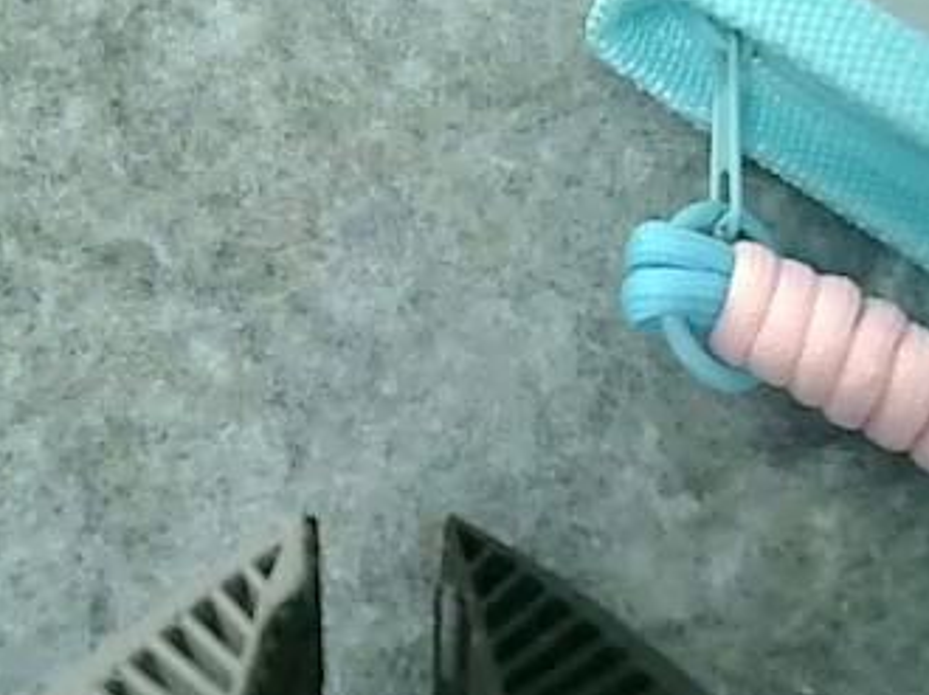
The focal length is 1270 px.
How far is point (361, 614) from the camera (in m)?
0.150
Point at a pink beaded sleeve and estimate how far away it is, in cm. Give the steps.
Location: (857, 350)
Endpoints: (823, 412), (879, 299)
Size in pixels = sqrt((879 - 823)**2 + (412 - 299)**2) = 126 px
Real size ~ 1.4 cm
Depth = focal length * real size / size in pixels = 1270 * 1.4 / 126 = 14.1 cm
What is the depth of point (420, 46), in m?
0.171
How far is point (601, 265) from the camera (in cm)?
16.1
